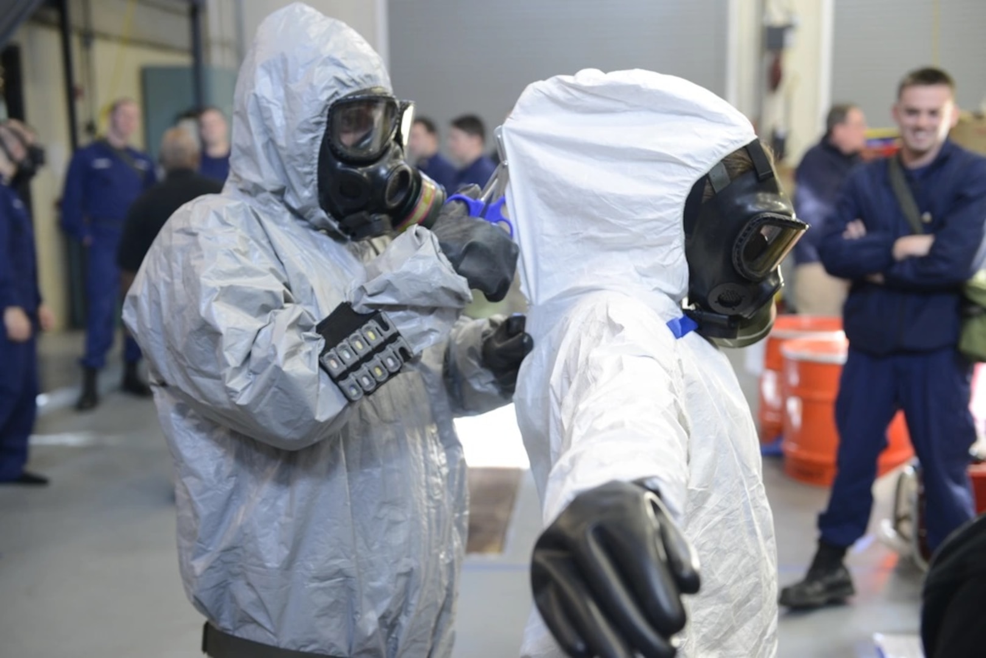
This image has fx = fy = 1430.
**Less than 400 cm between the lens and the full-face gas mask at (737, 251)?
Options: No | Yes**
Yes

**please estimate depth for the black rubber glove at (476, 248)
Options: 119 cm | 67 cm | 209 cm**
209 cm

**What's the z-distance of pixel (665, 210) from the camera?
Options: 193 cm | 46 cm | 94 cm | 22 cm**
193 cm

**Report the depth value at pixel (285, 498).
Options: 216 cm | 1489 cm | 412 cm | 783 cm**
216 cm

**Along the viewing direction, how far away is pixel (445, 306)?
Options: 122 cm | 210 cm**
210 cm

**distance camera pixel (502, 385)
Options: 230 cm | 451 cm | 117 cm**
230 cm

**How far is it from the black rubber glove at (476, 248) over to the full-face gas mask at (737, 251)?
Options: 67 cm | 119 cm | 22 cm | 38 cm**
38 cm

